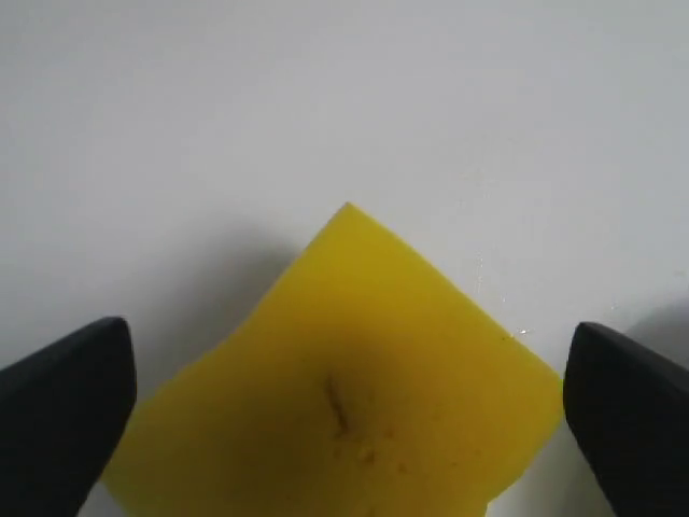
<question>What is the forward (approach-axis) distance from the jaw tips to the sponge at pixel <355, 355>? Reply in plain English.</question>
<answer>4.0 centimetres more.</answer>
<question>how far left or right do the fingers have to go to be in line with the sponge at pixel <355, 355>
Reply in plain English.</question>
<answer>0.3 centimetres to the right to line up with the sponge at pixel <355, 355>.</answer>
